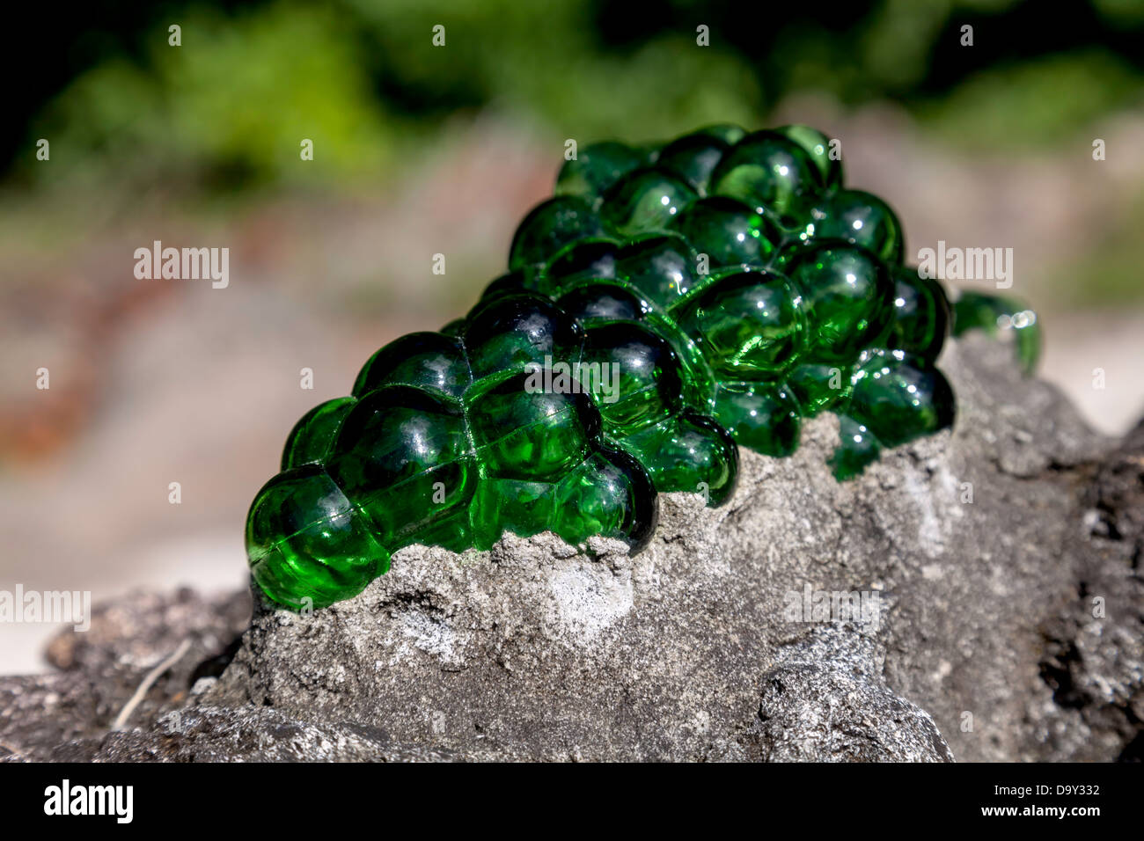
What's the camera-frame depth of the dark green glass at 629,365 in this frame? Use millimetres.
316 millimetres
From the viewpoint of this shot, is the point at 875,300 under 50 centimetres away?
yes
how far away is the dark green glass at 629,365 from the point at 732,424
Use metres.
0.029 metres
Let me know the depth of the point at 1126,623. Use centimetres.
35.2 centimetres
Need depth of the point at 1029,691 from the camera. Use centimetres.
35.6 centimetres
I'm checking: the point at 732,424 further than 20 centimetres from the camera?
yes
